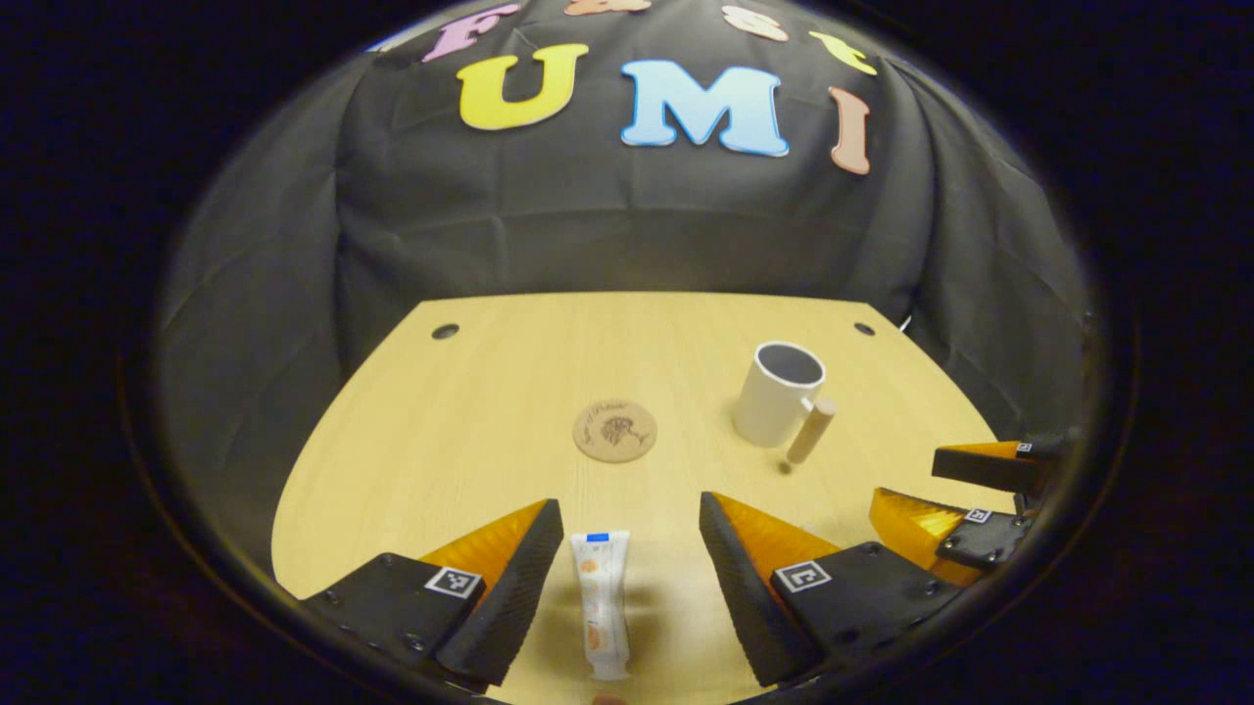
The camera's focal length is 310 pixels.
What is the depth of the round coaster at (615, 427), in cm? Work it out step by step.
Actual span ≈ 10.4 cm
Edge pixels: (573, 431), (656, 431)
Span in the image = 656 − 573 = 83 px
Depth = focal length × actual span ÷ span in the image = 310 × 10.4 ÷ 83 = 38.8 cm
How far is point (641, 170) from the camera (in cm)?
62.6
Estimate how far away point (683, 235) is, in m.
0.716
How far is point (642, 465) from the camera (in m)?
0.338
